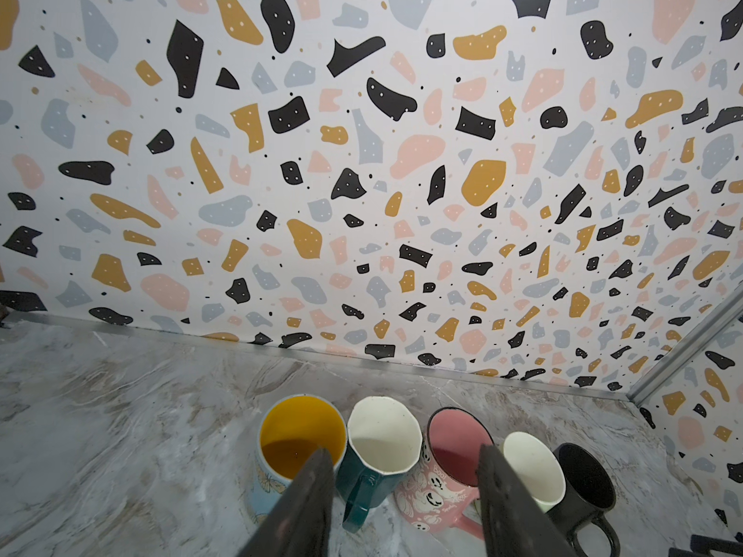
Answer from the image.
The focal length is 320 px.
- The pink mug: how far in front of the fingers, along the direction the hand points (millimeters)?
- 154 millimetres.
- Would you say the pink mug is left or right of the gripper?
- Right.
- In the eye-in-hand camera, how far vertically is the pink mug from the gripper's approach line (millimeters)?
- Down: 252 millimetres.
